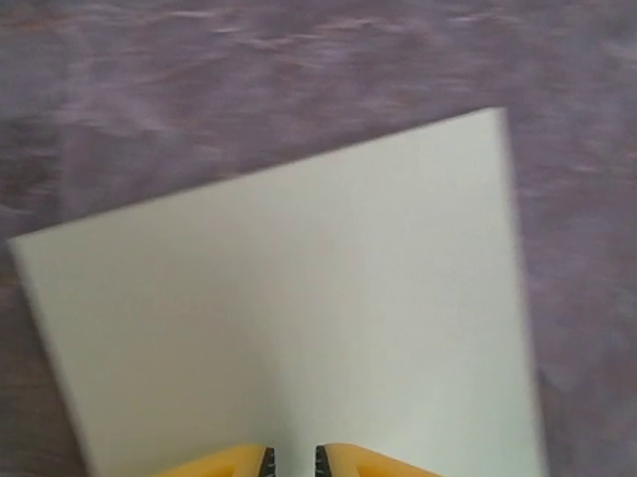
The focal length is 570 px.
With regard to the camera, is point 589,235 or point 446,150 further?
point 589,235

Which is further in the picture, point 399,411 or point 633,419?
point 633,419

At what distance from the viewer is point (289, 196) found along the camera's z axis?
96 millimetres

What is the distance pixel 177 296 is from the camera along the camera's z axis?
0.283ft

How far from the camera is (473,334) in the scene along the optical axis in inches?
4.86

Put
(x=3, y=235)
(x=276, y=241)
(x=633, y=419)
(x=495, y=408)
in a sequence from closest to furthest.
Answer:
(x=3, y=235) < (x=276, y=241) < (x=495, y=408) < (x=633, y=419)

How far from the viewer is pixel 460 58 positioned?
4.53 inches

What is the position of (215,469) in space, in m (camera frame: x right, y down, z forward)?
(-0.015, 0.033, 0.079)

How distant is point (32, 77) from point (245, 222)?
3.7cm

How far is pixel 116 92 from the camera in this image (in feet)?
0.260

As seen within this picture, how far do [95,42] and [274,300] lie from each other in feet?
0.157

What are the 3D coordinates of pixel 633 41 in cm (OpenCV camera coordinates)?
(7.8, -4.9, 14.7)

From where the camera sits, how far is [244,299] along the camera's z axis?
0.093m

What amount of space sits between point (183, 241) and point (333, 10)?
0.047 meters

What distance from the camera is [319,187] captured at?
0.325 feet

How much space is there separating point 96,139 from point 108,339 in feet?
0.094

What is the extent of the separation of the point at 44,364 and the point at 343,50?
0.069 meters

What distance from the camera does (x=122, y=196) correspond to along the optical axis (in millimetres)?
81

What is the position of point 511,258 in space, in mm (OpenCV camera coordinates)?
(43, 5, 128)

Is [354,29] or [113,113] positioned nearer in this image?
[113,113]

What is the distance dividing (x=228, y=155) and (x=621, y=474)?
0.482 feet

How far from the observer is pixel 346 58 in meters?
0.100

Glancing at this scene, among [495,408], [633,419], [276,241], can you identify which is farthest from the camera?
[633,419]
